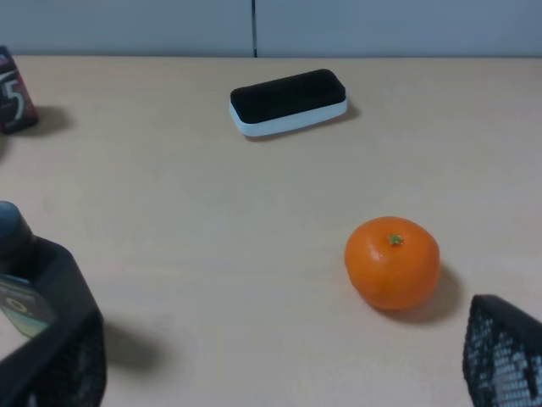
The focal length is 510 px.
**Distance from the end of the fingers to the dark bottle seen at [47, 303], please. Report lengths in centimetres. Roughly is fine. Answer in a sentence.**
The distance from the fingertips to the dark bottle seen at [47, 303] is 27 centimetres.

